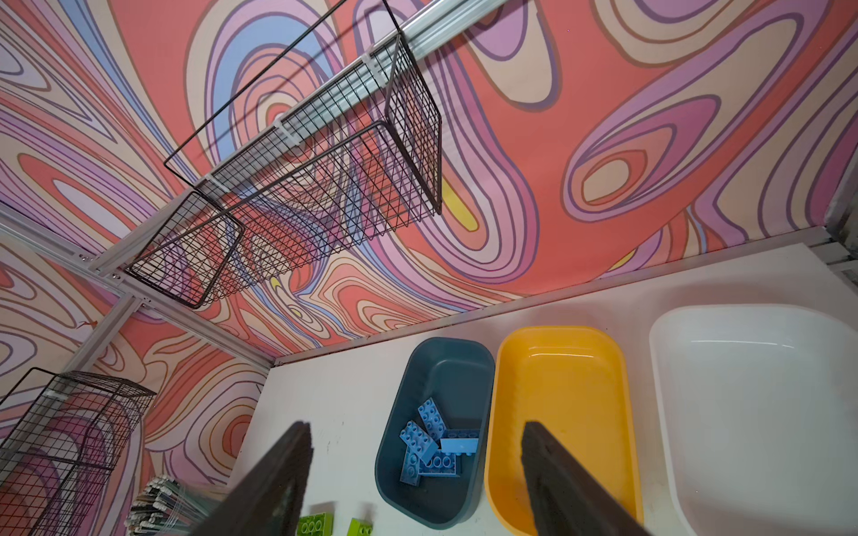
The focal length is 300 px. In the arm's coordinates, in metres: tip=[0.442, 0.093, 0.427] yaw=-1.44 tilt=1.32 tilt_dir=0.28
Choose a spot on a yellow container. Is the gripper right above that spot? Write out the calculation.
Yellow container: pixel (561, 382)
Going straight down, the gripper lands: below the picture
Error right in the picture ≈ 0.032 m
Error up in the picture ≈ 0.181 m
Picture right, in the arm's axes = (cos(yaw), sin(yaw)) = (cos(-1.44), sin(-1.44)) = (0.130, -0.991)
Picture up, in the arm's axes = (-sin(yaw), cos(yaw)) = (0.991, 0.130)
Move = error right * picture right + error up * picture up = 0.032 * (0.130, -0.991) + 0.181 * (0.991, 0.130) = (0.184, -0.008) m
New position = tip + move = (0.442, 0.093) + (0.184, -0.008) = (0.626, 0.085) m
Distance to move = sqrt(0.184^2 + (-0.008)^2) = 0.184 m
Lined up (within 0.02 m)? 0.184 >= 0.02, so no
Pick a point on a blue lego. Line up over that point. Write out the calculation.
Blue lego: pixel (424, 447)
Going straight down, the gripper lands: below the picture
Error right in the picture ≈ -0.187 m
Error up in the picture ≈ 0.125 m
Picture right, in the arm's axes = (cos(yaw), sin(yaw)) = (cos(-1.44), sin(-1.44)) = (0.130, -0.991)
Picture up, in the arm's axes = (-sin(yaw), cos(yaw)) = (0.991, 0.130)
Move = error right * picture right + error up * picture up = -0.187 * (0.130, -0.991) + 0.125 * (0.991, 0.130) = (0.100, 0.202) m
New position = tip + move = (0.442, 0.093) + (0.100, 0.202) = (0.542, 0.295) m
Distance to move = sqrt(0.100^2 + 0.202^2) = 0.225 m
Lined up before moving (within 0.02 m)? 0.225 >= 0.02, so no
